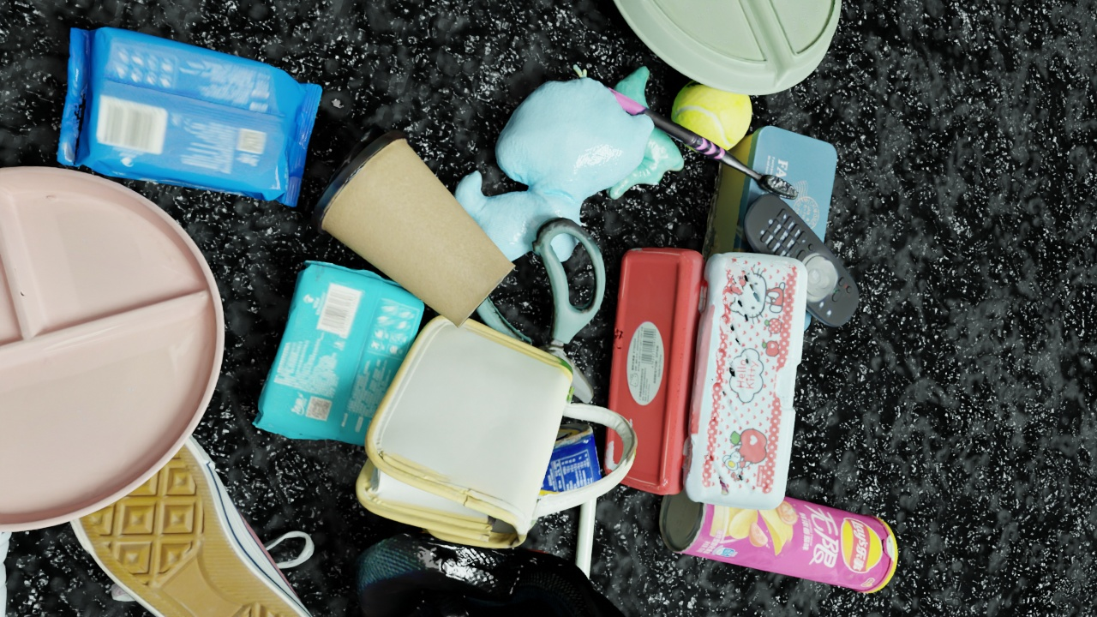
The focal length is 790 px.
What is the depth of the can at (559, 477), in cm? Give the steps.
Edges: (589, 424), (504, 533)
Physical size across the line of sight ≈ 10.8 cm
Size in the image = √((589 − 504)² + (533 − 424)²) = 138 px
Depth = focal length × physical size / size in the image = 790 × 10.8 / 138 = 61.8 cm
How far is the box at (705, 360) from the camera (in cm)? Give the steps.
Edges: (723, 253), (723, 506)
Physical size across the line of sight ≈ 20.3 cm
Size in the image = 506 − 253 = 253 px
Depth = focal length × physical size / size in the image = 790 × 20.3 / 253 = 63.4 cm
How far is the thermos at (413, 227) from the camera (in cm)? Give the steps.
Edges: (344, 165), (482, 302)
Physical size across the line of sight ≈ 13.7 cm
Size in the image = √((482 − 344)² + (302 − 165)²) = 194 px
Depth = focal length × physical size / size in the image = 790 × 13.7 / 194 = 55.8 cm
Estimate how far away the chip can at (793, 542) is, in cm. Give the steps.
Edges: (660, 508), (896, 560)
Physical size across the line of sight ≈ 21.7 cm
Size in the image = √((896 − 660)² + (560 − 508)²) = 242 px
Depth = focal length × physical size / size in the image = 790 × 21.7 / 242 = 70.8 cm
